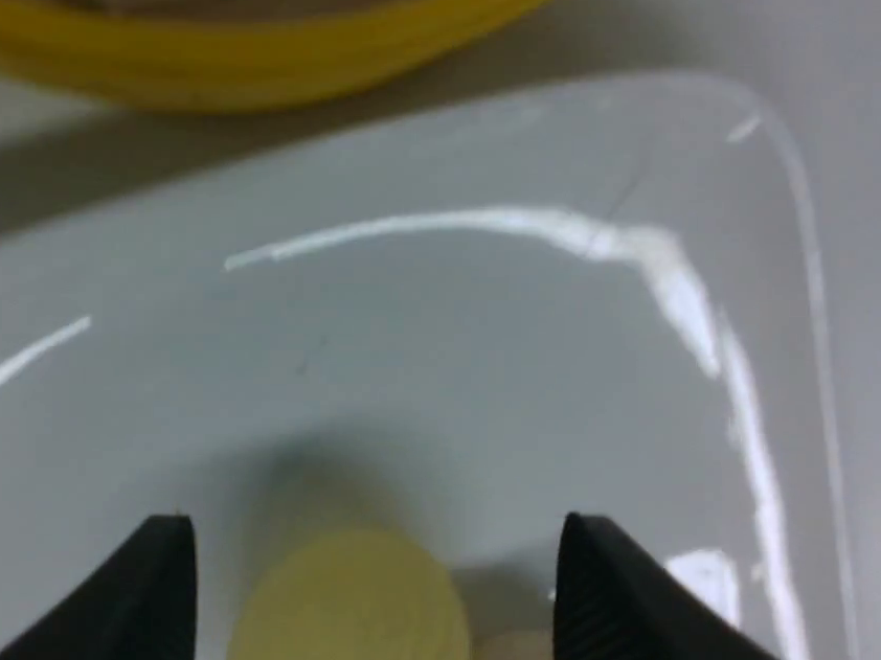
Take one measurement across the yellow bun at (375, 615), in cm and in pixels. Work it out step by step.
Real span ≈ 5.0 cm
Edge pixels: (241, 615), (467, 615)
Apparent span = 467 − 241 = 226 px
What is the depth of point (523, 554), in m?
0.228
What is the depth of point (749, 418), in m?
0.233
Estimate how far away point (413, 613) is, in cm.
19.3
